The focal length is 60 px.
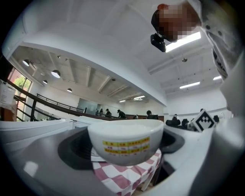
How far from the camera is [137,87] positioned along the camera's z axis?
208.0 cm

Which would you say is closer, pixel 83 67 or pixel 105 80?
pixel 83 67

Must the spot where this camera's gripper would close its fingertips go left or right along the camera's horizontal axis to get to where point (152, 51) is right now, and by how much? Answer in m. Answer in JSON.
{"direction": "right", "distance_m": 1.179}

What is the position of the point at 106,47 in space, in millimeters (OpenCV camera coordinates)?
(-554, -1654, 1483)

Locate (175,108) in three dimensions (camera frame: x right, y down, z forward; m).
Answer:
(4.014, 0.855, 3.590)

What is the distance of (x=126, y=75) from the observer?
1774mm

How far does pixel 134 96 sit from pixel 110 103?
9.607 feet

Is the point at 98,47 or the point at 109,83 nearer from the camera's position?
the point at 98,47

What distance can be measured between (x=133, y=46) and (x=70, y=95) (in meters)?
6.565

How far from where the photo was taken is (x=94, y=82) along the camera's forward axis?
495.4 centimetres

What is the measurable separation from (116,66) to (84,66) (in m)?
3.095

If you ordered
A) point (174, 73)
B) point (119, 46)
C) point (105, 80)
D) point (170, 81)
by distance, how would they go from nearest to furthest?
point (119, 46) < point (174, 73) < point (170, 81) < point (105, 80)

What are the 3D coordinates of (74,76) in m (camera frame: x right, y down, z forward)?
(-4.212, -1.904, 3.940)

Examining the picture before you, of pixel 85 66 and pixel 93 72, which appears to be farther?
pixel 93 72

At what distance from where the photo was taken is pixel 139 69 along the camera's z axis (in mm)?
2301

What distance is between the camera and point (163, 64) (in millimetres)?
2184

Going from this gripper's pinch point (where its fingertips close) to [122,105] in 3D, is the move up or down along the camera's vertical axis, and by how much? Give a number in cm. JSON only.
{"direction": "down", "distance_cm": 79.3}

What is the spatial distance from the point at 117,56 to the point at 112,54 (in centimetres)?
19.9

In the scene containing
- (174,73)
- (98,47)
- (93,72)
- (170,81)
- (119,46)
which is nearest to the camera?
(98,47)

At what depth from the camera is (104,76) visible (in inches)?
161.45

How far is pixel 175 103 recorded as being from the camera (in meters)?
3.654

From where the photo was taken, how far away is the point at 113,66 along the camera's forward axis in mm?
1530

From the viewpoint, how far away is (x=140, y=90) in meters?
2.227

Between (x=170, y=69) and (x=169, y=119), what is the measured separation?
3.651 m

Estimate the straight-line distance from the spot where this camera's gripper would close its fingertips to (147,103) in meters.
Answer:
5.867

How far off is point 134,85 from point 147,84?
844 millimetres

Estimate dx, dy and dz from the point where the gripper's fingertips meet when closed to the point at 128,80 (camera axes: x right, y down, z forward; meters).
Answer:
(0.144, -0.619, 1.674)
